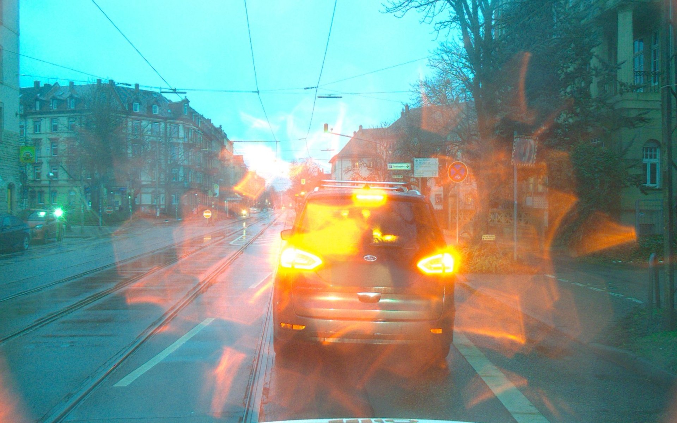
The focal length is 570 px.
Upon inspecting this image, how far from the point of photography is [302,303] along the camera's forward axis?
17.0ft

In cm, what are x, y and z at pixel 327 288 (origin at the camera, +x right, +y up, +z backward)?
(-15, -69, -516)

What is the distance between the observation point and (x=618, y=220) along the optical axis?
71.9 feet

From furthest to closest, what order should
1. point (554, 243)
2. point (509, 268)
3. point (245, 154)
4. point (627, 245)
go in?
point (245, 154) > point (554, 243) > point (627, 245) > point (509, 268)

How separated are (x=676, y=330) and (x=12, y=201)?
38.9 meters

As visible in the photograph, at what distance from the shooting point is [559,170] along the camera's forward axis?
1671 cm

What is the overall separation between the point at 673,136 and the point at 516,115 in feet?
41.2

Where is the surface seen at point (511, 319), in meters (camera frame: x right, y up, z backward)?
(2.50, -1.60, -8.54)

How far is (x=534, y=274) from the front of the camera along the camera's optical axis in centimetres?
1345

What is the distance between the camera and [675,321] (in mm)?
6532

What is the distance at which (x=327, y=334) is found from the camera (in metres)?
5.08

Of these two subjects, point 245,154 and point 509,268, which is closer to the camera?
point 509,268

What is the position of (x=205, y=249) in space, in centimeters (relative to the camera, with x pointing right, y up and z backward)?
(-1128, -322, -4641)

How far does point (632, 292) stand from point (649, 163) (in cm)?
1377

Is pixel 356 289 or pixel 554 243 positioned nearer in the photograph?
pixel 356 289

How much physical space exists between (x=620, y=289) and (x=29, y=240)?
73.0ft

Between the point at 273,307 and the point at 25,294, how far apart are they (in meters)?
7.43

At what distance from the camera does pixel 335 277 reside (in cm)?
515

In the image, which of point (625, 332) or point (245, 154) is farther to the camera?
point (245, 154)

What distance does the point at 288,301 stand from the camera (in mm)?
5146

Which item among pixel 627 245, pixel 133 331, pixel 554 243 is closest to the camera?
pixel 133 331

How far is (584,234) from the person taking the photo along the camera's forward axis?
16.6 meters

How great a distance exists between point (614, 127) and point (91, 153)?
46.3m
